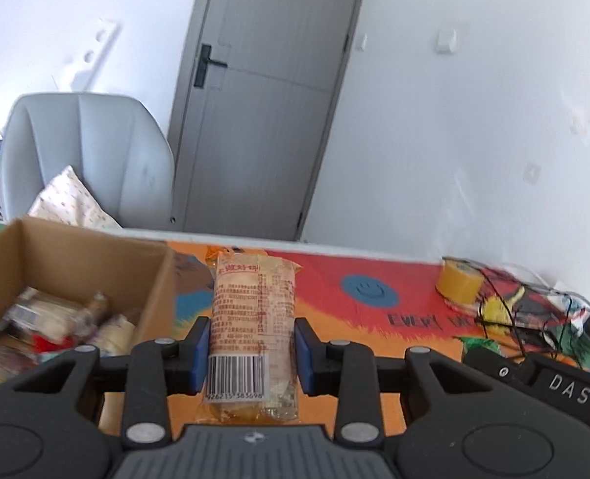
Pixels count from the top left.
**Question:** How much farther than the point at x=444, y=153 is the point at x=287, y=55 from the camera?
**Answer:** That's about 58 cm.

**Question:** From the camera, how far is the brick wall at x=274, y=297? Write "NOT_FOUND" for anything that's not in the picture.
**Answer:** NOT_FOUND

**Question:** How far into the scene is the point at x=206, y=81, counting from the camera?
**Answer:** Roughly 165 cm from the viewpoint.

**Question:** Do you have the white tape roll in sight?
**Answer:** nope

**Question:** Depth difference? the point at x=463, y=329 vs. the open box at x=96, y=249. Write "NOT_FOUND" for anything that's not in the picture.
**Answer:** Something like 22 cm.

